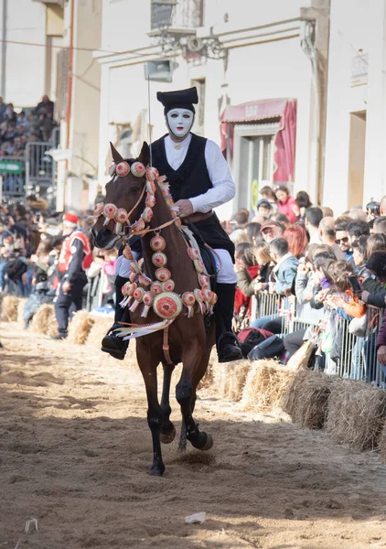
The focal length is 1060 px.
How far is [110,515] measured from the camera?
244 inches

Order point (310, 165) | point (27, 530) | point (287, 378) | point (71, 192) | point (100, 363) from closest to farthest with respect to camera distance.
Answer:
point (27, 530) < point (287, 378) < point (100, 363) < point (310, 165) < point (71, 192)

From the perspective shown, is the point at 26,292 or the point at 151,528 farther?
the point at 26,292

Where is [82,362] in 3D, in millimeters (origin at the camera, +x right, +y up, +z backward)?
(-1569, -1256, -15055)

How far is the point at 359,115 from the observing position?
18.5 m

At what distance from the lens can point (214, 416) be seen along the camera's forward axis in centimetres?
1036

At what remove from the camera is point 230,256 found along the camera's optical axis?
8492 mm

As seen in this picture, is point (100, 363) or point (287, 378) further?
point (100, 363)

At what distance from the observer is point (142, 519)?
614cm

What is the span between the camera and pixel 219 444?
9031mm

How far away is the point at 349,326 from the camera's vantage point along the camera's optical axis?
9797 millimetres

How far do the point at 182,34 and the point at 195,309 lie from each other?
55.6 ft

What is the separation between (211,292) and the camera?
26.4ft

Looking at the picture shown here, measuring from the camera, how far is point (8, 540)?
554 cm

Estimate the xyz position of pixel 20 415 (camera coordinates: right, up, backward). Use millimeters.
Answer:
(-1647, -1350, -10102)

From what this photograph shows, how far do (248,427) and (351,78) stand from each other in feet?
32.7

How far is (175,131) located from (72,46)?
24.8m

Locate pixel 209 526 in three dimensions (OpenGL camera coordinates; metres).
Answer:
(0.09, -1.44, -6.04)

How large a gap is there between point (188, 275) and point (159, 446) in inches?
50.2

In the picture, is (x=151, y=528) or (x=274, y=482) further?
(x=274, y=482)

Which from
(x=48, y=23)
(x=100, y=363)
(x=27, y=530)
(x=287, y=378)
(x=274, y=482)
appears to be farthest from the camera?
(x=48, y=23)

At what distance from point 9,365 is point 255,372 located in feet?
14.6

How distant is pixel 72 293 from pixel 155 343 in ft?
33.1
